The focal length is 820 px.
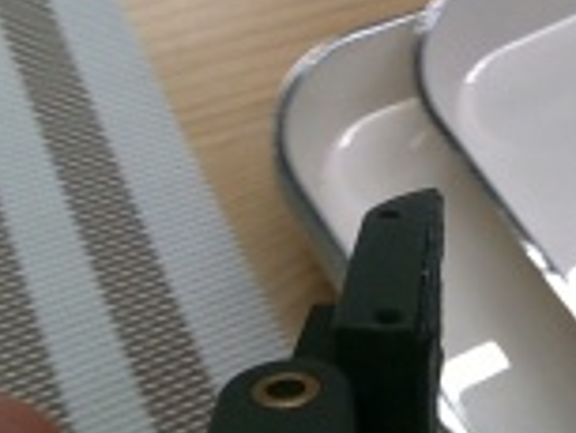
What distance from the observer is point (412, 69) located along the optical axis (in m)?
0.176

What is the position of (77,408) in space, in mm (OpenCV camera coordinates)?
(-34, 32, 146)

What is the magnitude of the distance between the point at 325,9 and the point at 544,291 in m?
0.097

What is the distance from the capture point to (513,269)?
0.509ft

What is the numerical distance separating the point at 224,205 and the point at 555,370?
0.074 meters

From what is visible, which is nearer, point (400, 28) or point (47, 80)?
point (400, 28)

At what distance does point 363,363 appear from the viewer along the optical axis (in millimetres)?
73

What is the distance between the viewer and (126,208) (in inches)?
6.75

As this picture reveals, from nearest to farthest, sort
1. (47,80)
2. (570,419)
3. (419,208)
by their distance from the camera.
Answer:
(419,208)
(570,419)
(47,80)

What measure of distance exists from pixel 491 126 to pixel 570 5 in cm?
4.1

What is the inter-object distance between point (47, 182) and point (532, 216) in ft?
0.321

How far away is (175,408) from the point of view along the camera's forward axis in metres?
0.146

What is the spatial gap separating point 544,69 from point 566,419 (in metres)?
0.087

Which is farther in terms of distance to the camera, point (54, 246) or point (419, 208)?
point (54, 246)

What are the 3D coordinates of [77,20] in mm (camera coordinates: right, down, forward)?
(-47, -46, 204)

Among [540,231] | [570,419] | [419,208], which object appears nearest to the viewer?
[419,208]

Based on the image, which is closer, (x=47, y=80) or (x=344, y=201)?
(x=344, y=201)

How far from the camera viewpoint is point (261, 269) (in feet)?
0.535

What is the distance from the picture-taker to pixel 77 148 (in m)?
0.181

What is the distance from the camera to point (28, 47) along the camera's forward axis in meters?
0.198

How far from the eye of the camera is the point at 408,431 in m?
0.074

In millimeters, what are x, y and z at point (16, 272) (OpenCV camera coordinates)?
(-48, 10, 162)
